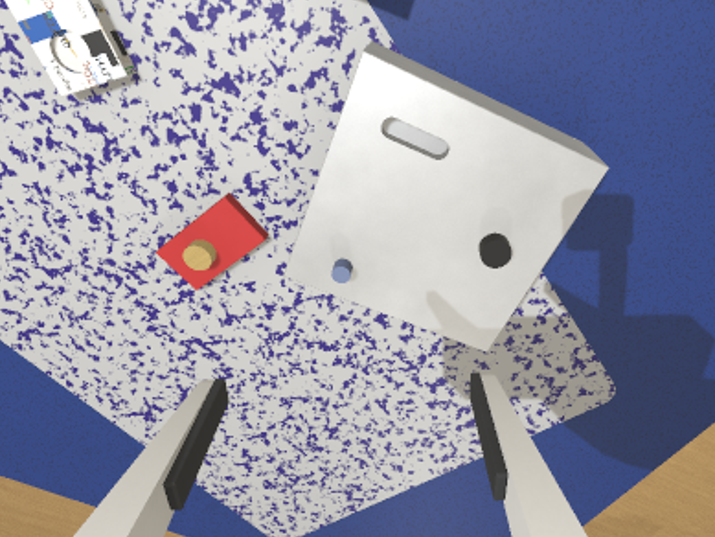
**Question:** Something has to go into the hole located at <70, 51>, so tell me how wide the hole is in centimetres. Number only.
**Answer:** 2

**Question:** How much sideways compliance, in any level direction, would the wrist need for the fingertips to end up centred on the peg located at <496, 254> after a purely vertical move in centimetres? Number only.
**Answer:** 8

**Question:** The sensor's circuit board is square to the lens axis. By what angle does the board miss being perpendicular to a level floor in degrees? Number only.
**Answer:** 60

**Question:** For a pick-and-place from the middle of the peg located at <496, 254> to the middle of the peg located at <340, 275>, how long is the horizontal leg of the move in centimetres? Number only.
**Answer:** 9

